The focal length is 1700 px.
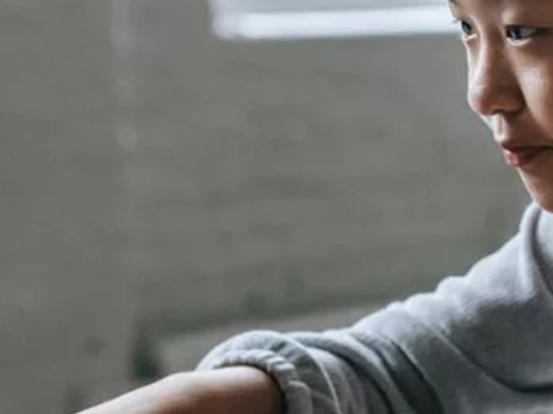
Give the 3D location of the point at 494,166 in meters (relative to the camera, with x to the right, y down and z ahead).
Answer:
(0.39, -0.07, 3.00)

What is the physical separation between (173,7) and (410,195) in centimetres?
59

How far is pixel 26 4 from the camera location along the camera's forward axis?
2.42 metres

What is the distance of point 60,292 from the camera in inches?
99.6

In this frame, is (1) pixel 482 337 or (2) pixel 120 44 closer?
(1) pixel 482 337

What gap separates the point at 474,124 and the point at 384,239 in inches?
10.4

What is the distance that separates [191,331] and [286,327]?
0.56 ft

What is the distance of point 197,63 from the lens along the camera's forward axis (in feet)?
8.51

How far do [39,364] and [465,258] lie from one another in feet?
2.79

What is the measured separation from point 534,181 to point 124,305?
1.73 m

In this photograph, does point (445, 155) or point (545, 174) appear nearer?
point (545, 174)

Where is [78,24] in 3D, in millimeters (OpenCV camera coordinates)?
(-285, -262, 2462)

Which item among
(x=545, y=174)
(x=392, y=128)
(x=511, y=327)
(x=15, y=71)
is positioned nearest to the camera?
(x=545, y=174)

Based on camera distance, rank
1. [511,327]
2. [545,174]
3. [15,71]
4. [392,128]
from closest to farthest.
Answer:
[545,174]
[511,327]
[15,71]
[392,128]

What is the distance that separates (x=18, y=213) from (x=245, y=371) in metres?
1.42

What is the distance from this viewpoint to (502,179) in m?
3.02

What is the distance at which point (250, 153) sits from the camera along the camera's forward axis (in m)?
2.69

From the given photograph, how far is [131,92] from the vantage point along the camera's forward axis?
2.54 m

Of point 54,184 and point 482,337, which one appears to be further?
point 54,184

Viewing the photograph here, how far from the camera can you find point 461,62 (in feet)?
9.67

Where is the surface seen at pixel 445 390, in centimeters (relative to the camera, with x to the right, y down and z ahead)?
(12, 13, 117)

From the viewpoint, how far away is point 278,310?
2763 mm

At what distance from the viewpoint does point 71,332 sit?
256 centimetres
